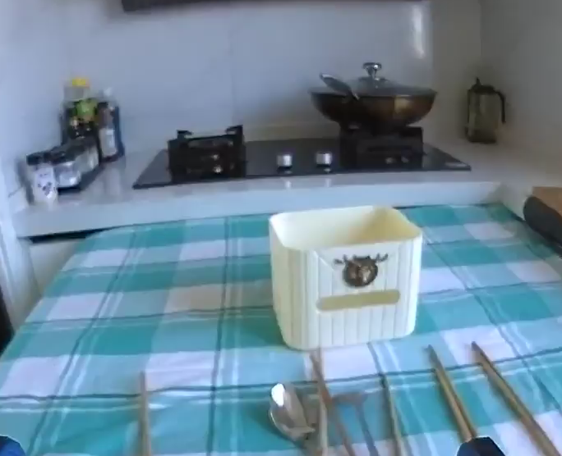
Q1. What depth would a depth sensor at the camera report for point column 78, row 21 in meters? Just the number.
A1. 1.35

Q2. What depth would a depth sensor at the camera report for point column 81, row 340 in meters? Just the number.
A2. 0.59

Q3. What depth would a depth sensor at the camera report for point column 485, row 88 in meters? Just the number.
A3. 1.37

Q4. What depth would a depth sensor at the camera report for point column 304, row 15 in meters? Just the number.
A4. 1.41

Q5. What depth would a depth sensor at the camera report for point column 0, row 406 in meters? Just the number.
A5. 0.47

